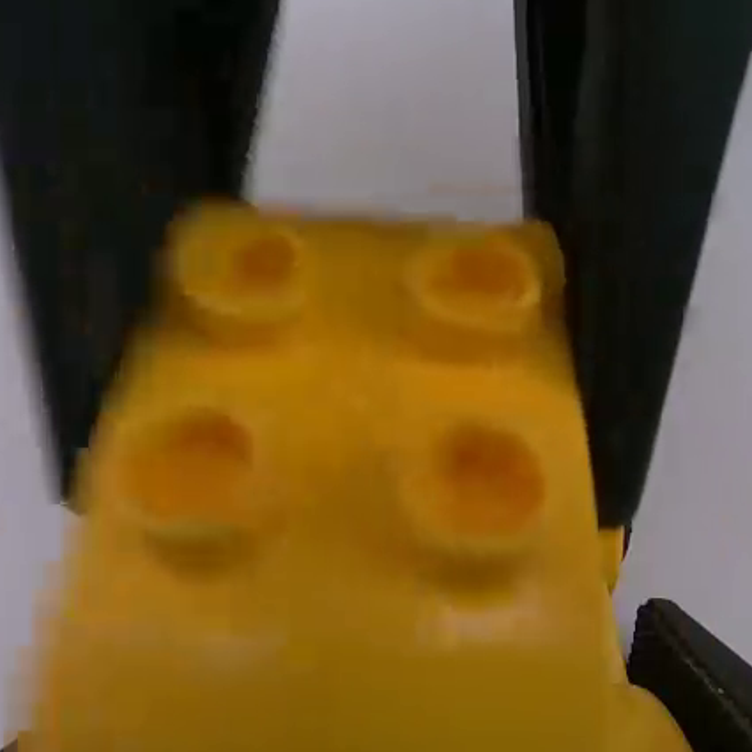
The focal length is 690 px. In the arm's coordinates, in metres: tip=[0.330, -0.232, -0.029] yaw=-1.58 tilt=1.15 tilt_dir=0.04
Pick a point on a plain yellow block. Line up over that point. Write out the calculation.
Plain yellow block: at (331, 604)
Where the gripper would land: (418, 648)
Error right in the picture ~ 0.000 m
Error up in the picture ~ -0.018 m (measured parallel to the ground, though from here the point appears above the landing spot)
Picture right, in the arm's axes = (cos(yaw), sin(yaw)) = (cos(-1.58), sin(-1.58)) = (-0.009, -1.000)
Picture up, in the arm's axes = (-sin(yaw), cos(yaw)) = (1.000, -0.009)
Move = error right * picture right + error up * picture up = 0.000 * (-0.009, -1.000) + (-0.018) * (1.000, -0.009) = (-0.018, 0.000) m
Goal = tip + move = (0.330, -0.232) + (-0.018, 0.000) = (0.312, -0.232) m
Length of the move = sqrt((-0.018)**2 + 0.000**2) = 0.018 m
Lined up before moving (within 0.02 m)? 0.018 < 0.02, so yes
